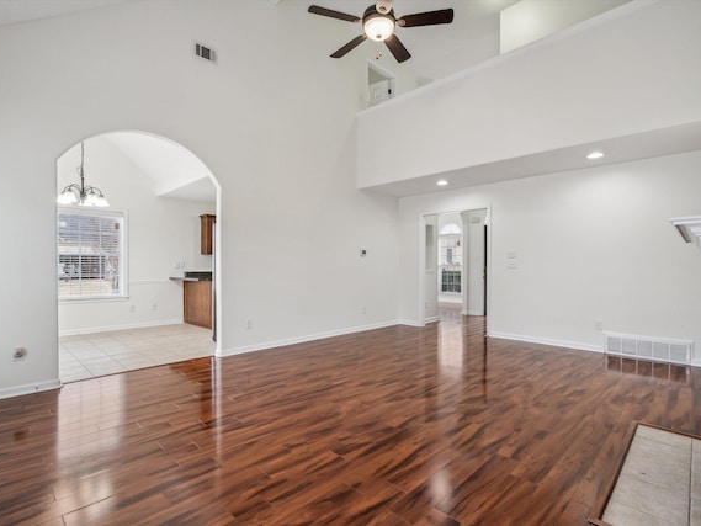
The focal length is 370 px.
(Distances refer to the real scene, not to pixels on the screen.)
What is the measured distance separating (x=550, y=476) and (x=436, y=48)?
7.39 metres

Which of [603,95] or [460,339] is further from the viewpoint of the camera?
[460,339]

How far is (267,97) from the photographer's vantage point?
17.1ft

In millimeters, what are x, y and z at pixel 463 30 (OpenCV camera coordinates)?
(2012, -4132, 6497)

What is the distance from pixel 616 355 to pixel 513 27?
5136 millimetres

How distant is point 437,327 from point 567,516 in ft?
16.8

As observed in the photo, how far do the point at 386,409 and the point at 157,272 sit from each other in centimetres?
607

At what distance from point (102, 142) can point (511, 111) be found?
6759 mm

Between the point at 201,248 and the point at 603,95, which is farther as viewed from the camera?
the point at 201,248

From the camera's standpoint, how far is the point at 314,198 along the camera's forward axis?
5.77 meters

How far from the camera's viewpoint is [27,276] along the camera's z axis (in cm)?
342

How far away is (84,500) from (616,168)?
6.05 metres

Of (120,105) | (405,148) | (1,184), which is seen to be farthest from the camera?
(405,148)

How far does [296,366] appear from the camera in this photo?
4287mm

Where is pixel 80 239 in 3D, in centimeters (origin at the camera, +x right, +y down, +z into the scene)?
(-485, -42, 668)

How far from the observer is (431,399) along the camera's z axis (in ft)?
10.5

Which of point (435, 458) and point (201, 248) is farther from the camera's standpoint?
point (201, 248)

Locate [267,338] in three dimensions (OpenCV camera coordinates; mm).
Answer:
(-1157, 1054, 5178)

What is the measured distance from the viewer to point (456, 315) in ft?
26.9

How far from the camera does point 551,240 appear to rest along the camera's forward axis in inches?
206

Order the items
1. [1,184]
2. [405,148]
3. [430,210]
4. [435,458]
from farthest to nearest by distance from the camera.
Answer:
[430,210] → [405,148] → [1,184] → [435,458]

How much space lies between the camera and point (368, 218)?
21.8 ft

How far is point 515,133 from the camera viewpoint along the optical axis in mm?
4423
